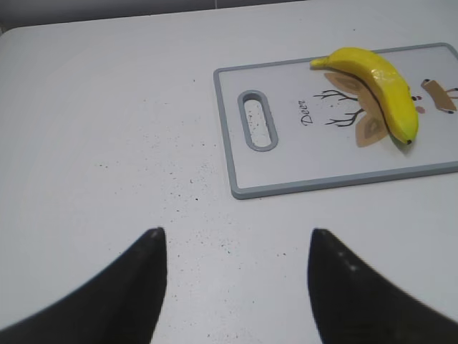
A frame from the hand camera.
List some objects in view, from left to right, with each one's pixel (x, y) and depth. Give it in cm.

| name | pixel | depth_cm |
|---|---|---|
| white cutting board | [326, 131] | 44.1 |
| yellow banana | [392, 92] | 43.1 |

